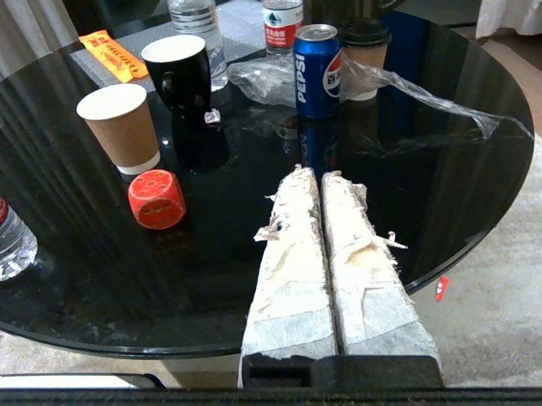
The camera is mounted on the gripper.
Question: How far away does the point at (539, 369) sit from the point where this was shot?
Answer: 653mm

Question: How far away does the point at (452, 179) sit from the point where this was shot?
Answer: 427mm

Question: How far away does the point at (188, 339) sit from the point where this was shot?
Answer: 313mm

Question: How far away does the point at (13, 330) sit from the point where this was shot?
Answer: 341mm

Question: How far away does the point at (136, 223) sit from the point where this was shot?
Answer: 422mm

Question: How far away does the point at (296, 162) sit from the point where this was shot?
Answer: 474mm

